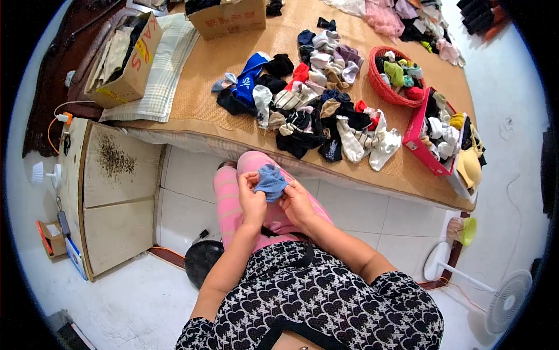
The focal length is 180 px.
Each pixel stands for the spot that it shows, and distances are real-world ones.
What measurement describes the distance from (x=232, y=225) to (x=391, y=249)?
0.93m

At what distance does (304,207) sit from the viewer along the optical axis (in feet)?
1.34

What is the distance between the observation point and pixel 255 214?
38.8 cm

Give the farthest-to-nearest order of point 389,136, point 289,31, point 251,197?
1. point 289,31
2. point 389,136
3. point 251,197

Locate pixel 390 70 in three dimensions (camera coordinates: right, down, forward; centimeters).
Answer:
(41.3, -38.6, 50.2)

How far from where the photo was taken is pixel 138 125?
0.57 m

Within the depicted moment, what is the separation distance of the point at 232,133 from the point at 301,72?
1.074 feet

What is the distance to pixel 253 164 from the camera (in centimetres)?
53.1

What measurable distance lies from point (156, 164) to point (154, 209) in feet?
1.02

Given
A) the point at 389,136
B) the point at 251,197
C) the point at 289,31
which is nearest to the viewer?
the point at 251,197

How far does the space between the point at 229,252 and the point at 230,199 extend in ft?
0.69

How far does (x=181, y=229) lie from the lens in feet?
3.30

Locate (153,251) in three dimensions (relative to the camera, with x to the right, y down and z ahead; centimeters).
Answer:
(-87.8, 54.5, 92.6)

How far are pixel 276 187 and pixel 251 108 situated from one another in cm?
29.2

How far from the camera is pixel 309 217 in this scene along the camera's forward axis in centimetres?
40.0

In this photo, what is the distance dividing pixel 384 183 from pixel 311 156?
0.976 feet

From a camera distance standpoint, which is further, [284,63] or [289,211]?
[284,63]

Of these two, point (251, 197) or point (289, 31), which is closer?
point (251, 197)

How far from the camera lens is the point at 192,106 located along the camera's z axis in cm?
58.4

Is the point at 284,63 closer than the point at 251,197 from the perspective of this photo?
No

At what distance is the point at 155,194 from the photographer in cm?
97.0

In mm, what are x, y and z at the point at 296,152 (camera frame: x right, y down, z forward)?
(49, -65, 564)

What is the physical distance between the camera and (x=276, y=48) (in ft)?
2.02
